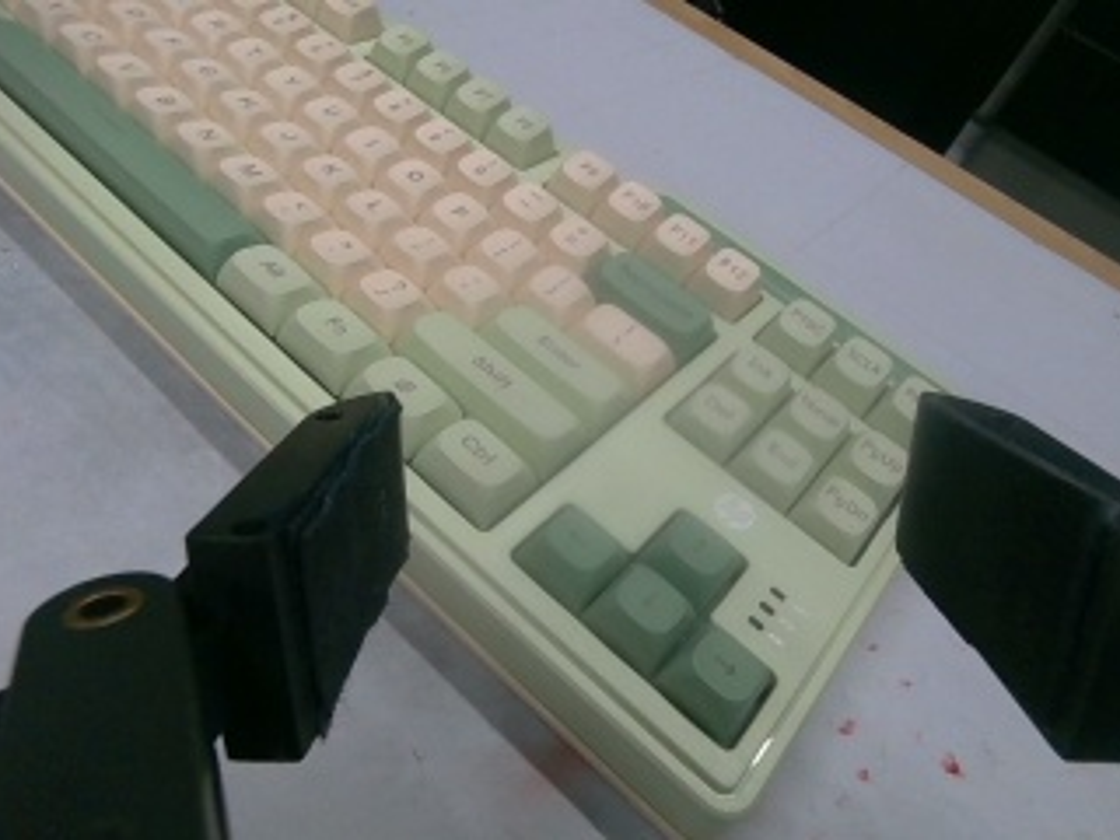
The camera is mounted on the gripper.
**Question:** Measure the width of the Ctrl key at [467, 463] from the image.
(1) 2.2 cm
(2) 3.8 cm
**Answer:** 1

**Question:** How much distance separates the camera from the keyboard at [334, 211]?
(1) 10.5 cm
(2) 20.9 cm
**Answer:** 2

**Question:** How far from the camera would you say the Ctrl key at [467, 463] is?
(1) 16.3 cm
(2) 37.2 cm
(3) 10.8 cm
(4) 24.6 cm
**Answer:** 1

